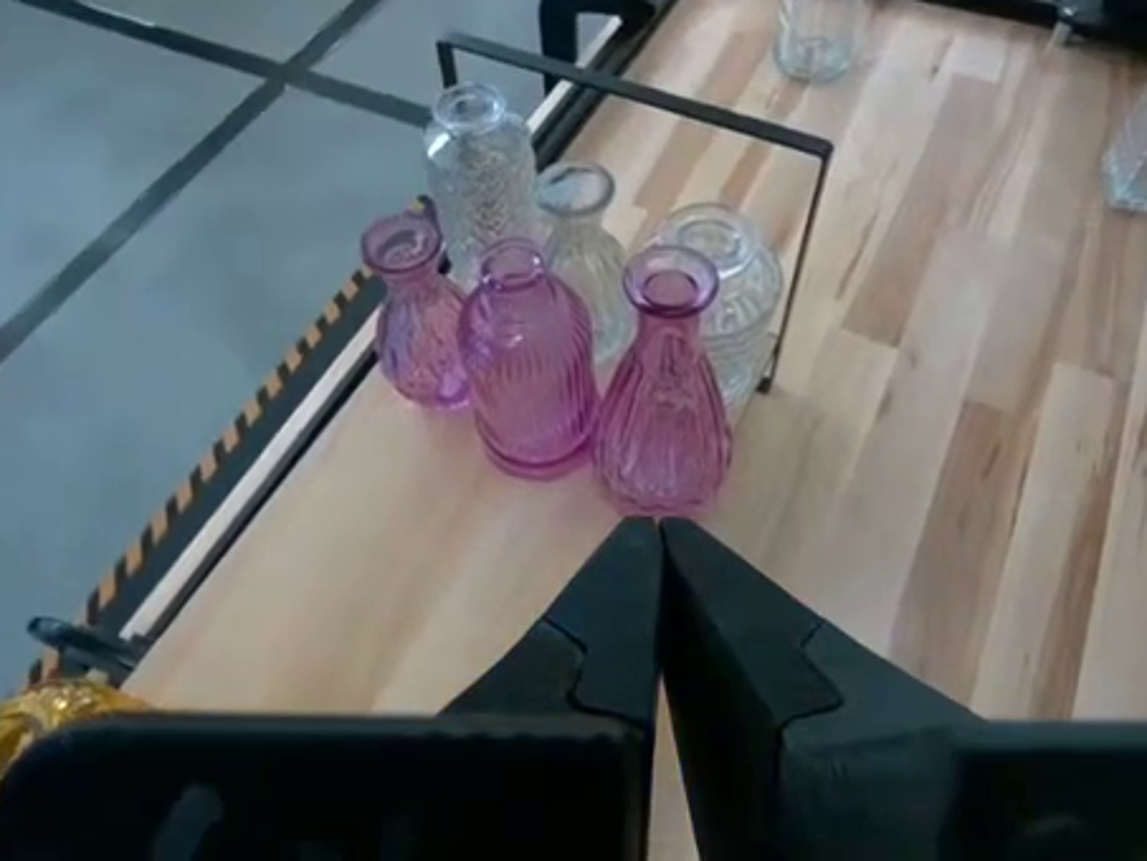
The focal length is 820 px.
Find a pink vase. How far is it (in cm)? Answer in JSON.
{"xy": [525, 320], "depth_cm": 34.3}
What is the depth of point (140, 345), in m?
1.658
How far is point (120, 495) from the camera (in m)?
1.470
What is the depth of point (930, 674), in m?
0.402
